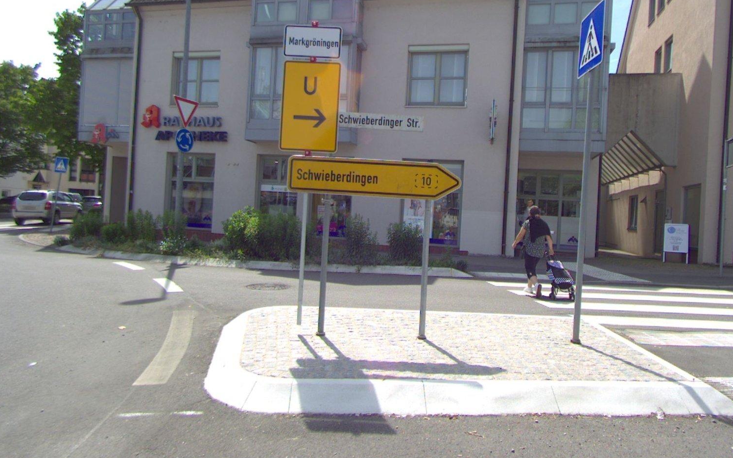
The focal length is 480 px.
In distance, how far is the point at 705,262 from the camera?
13.1 meters

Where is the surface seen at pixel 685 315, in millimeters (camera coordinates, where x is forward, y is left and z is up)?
(6634, -4422, -1151)

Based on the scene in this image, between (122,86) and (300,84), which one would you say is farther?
(122,86)

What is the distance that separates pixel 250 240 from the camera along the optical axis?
11.2 meters

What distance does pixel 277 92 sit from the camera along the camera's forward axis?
4.91 m

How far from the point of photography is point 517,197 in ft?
51.6

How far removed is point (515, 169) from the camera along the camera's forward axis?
15715mm

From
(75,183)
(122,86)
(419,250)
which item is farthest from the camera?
(75,183)

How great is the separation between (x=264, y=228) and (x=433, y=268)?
4004 millimetres

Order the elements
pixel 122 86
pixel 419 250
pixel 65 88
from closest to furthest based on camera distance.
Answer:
pixel 419 250, pixel 122 86, pixel 65 88

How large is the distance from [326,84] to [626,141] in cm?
1677

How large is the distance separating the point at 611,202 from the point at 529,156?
11572mm

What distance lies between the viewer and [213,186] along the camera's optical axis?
15940mm

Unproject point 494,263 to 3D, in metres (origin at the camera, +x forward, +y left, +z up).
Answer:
(11.60, -3.09, -0.81)

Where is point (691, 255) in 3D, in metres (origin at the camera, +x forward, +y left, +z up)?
(14.41, -9.85, -0.76)

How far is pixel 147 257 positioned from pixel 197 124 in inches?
234

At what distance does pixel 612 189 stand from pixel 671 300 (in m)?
18.1

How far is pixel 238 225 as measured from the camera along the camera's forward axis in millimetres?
11603

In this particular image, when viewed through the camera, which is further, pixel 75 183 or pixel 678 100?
pixel 75 183

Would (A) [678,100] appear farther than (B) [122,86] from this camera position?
No

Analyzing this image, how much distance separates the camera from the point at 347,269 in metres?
10.3

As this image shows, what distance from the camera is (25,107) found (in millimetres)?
22449

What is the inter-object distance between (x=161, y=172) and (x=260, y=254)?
255 inches
